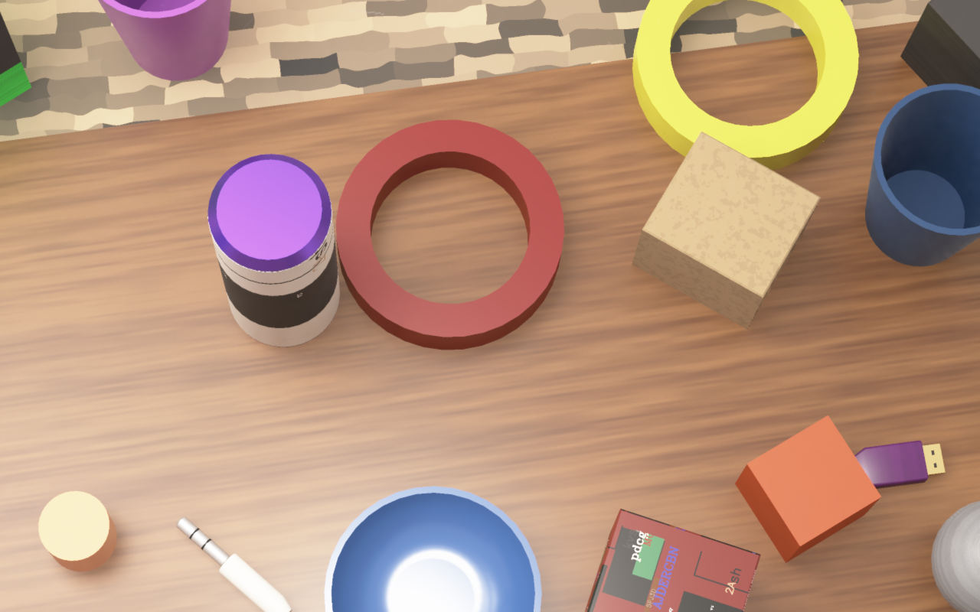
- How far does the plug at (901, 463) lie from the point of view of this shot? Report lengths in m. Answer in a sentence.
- The depth at the plug at (901, 463) is 1.159 meters.
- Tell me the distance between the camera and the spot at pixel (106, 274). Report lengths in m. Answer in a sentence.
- Seen from the camera, the spot at pixel (106, 274) lies at a depth of 1.182 meters.
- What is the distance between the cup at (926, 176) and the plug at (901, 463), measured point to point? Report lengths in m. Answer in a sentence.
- The Euclidean distance from the cup at (926, 176) to the plug at (901, 463) measures 0.146 meters.
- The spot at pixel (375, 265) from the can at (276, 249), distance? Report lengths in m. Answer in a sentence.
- distance from the spot at pixel (375, 265) to the can at (276, 249) is roughly 0.120 meters
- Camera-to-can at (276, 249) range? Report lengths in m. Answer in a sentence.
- From the viewpoint of this photo, the can at (276, 249) is 1.048 meters away.
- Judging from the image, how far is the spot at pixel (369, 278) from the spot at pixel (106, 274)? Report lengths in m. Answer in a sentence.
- The vector from the spot at pixel (369, 278) to the spot at pixel (106, 274) has a length of 0.129 meters.
